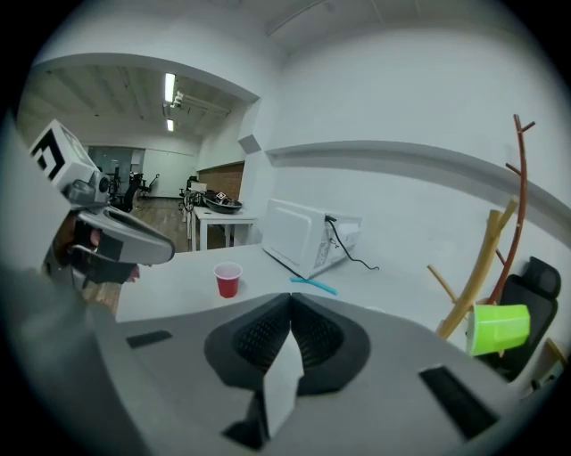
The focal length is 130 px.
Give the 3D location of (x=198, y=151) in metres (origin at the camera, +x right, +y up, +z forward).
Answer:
(-3.771, 3.068, 4.425)

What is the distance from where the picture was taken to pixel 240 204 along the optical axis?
1279mm

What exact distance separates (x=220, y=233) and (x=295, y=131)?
232.6 centimetres

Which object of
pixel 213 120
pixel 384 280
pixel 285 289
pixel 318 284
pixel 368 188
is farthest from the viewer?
pixel 213 120

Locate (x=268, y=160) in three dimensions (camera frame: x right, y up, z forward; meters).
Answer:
(-0.270, 0.775, 1.464)

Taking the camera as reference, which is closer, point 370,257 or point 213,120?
point 370,257

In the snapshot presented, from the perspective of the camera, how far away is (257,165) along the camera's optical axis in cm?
143.5

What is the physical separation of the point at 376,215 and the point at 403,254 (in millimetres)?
305

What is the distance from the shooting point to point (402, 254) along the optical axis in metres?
0.678

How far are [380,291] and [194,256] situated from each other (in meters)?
0.761

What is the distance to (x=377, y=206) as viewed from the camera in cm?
79.1

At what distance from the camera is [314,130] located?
0.945 m

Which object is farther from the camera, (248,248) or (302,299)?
(248,248)

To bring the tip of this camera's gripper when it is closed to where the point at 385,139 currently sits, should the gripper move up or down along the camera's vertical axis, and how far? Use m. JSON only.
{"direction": "up", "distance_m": 0.566}

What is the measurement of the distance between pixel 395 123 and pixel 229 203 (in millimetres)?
1411

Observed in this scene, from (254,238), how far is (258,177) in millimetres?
688

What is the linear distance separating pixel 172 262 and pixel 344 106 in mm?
1345

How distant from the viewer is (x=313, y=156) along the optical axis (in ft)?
3.732

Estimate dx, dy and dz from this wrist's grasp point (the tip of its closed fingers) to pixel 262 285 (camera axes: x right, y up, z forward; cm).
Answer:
(-8.4, -13.3, 29.7)

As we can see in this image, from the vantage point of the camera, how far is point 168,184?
13.258 feet

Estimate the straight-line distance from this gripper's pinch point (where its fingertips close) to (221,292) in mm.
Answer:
295

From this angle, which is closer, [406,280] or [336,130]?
[406,280]

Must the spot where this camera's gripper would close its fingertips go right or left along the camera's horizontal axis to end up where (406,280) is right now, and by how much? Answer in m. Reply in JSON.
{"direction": "right", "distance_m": 0.642}

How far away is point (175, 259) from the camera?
39.3 centimetres

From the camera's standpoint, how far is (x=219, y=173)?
295.3cm

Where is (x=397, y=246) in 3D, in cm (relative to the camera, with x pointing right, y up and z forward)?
(65.7, -11.9, 70.5)

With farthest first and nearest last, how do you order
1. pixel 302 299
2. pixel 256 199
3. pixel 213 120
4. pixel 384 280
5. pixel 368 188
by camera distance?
1. pixel 213 120
2. pixel 256 199
3. pixel 368 188
4. pixel 384 280
5. pixel 302 299
